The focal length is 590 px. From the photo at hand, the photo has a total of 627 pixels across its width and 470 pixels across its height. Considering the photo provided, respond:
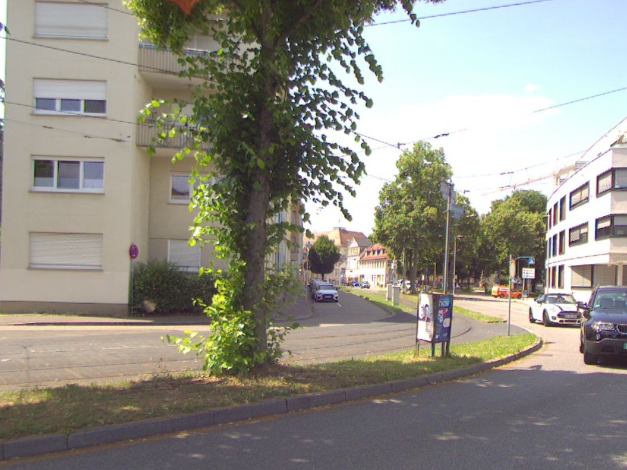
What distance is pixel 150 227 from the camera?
88.0 ft

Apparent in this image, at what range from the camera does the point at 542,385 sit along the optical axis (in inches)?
336

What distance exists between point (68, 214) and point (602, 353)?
65.8 ft

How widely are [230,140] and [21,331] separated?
1046cm

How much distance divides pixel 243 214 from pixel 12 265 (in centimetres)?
1887

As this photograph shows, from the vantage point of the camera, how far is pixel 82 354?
11.9 metres

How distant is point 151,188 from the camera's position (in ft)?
88.4

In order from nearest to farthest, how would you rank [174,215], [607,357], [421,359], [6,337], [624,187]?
[421,359], [607,357], [6,337], [174,215], [624,187]

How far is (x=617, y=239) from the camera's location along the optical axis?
39.1m

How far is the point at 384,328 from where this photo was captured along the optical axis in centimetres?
1983

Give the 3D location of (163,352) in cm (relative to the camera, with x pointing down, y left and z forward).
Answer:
(247, 328, 1276)

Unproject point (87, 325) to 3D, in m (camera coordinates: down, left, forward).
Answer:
(2.62, 6.77, 17.49)

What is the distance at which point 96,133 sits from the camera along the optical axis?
954 inches

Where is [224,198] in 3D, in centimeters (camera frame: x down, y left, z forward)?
(-53, 135, 905)

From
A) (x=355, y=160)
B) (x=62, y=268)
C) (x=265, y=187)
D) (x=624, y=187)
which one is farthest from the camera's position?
(x=624, y=187)

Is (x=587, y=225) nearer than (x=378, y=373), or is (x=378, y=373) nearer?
(x=378, y=373)

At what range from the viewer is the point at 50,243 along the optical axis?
24.1 metres

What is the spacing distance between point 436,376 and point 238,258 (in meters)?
3.62

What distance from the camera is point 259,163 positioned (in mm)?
8498

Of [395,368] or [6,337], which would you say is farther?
[6,337]

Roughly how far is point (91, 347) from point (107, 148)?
42.7 ft

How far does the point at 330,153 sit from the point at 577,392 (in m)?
4.73

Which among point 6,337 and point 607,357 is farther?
point 6,337
